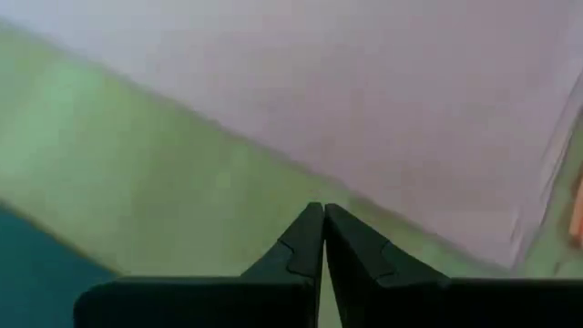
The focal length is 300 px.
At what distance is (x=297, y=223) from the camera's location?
86mm

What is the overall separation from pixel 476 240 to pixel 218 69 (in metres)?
0.134

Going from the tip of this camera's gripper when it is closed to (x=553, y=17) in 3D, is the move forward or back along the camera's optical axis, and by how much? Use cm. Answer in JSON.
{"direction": "forward", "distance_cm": 2.7}

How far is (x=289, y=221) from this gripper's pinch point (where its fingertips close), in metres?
0.019

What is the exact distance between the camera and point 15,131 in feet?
0.393

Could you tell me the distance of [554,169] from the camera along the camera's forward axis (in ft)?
0.430

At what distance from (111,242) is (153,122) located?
5.2 centimetres

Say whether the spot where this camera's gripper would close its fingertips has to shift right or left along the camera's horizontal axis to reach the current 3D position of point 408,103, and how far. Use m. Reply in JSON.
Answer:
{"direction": "right", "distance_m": 0.041}

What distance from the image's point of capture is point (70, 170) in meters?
0.120

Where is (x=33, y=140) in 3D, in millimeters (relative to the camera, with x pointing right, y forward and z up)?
(-107, 120, 11)

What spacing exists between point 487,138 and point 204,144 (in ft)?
0.407

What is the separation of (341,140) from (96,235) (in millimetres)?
108

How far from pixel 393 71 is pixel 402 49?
1.1 centimetres

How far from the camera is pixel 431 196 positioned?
127 millimetres

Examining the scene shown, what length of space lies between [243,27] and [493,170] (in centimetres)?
12.6

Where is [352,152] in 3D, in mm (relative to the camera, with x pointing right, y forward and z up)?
(25, 127, 6)

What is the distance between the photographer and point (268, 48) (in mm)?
127

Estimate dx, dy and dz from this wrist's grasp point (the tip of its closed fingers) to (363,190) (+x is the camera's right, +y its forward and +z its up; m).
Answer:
(0.019, 0.017, 0.009)

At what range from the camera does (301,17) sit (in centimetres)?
12.9

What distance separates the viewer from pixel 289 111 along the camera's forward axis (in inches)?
4.98

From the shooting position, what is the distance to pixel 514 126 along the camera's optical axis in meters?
0.131

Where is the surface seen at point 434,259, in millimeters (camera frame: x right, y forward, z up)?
(61, 126, -40)
